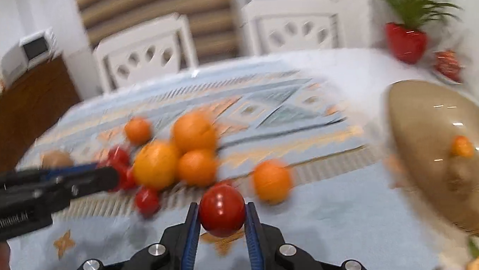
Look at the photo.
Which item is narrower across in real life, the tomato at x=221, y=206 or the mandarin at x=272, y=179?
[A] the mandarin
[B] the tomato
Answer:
B
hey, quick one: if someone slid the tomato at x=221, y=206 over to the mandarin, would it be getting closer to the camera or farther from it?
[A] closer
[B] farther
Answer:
B
